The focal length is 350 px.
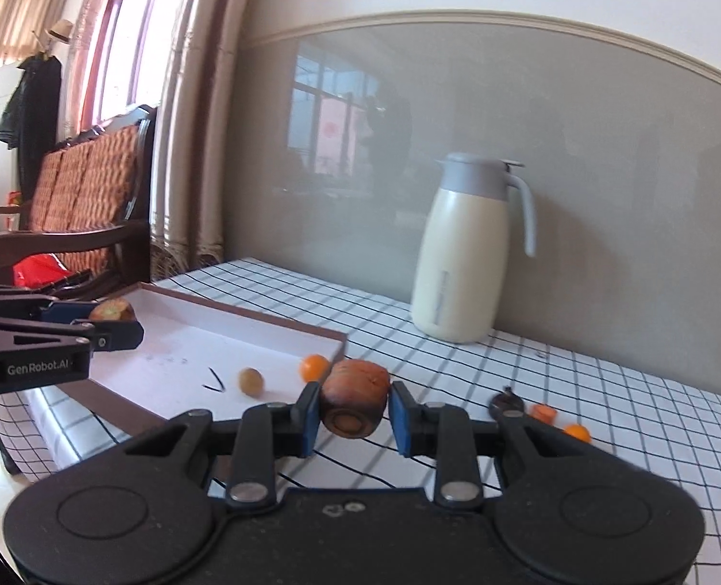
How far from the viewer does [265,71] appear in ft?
2.40

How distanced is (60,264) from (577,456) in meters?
1.57

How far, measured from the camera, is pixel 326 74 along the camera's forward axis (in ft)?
2.17

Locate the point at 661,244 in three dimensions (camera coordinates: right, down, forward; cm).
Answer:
(50.0, -8.5, 43.5)

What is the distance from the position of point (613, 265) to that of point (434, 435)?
1.868 feet

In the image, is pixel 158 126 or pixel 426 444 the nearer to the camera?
pixel 426 444

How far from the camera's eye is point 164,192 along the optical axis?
75.1 centimetres

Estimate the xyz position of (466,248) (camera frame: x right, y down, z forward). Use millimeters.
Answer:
(148, -62, 482)

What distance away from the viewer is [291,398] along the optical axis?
1.170ft

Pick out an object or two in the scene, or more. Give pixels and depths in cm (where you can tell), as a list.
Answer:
- small orange (576,432)
- yellow-brown fruit (251,381): 34.1 cm
- checked tablecloth (604,410): 37.2 cm
- dark fruit (506,401): 34.7 cm
- wooden chair (90,190): 95.4 cm

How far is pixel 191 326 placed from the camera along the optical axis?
466 mm

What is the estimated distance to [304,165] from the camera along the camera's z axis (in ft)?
2.42

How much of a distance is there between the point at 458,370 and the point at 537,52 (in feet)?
1.80

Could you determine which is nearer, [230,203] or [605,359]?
[605,359]

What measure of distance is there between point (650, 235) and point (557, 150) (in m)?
0.21

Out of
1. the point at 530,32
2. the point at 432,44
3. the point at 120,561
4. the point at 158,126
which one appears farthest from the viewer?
the point at 158,126

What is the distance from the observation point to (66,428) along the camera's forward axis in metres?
0.24

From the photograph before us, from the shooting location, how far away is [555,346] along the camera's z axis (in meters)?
0.56
